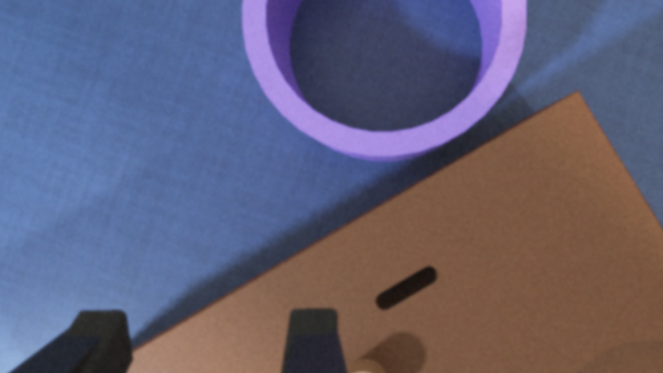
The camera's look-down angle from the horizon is 84 deg.
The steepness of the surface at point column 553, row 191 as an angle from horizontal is 0 deg.
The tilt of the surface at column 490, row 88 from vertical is 90 deg.
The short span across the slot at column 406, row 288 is 0.5 centimetres.
